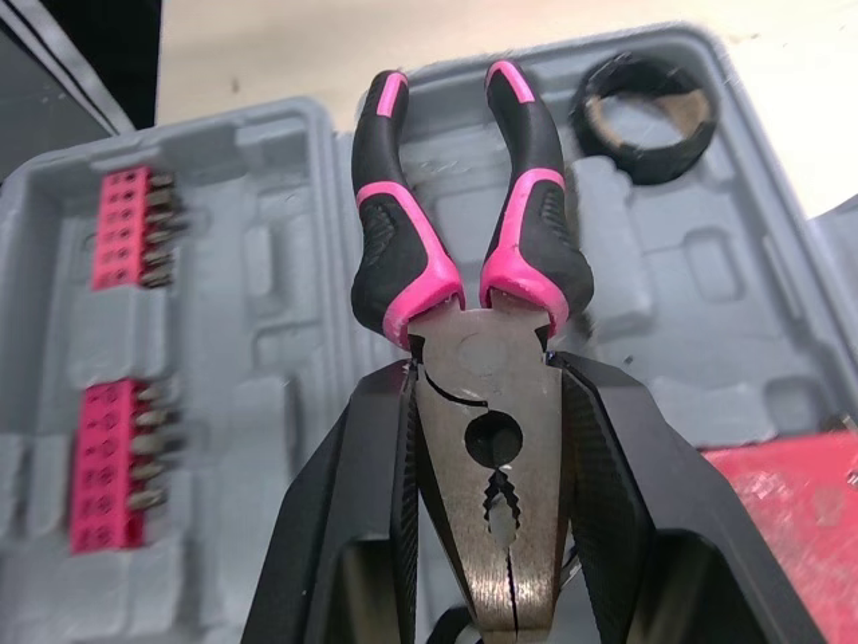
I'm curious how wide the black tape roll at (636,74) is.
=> Probably around 4.3 cm.
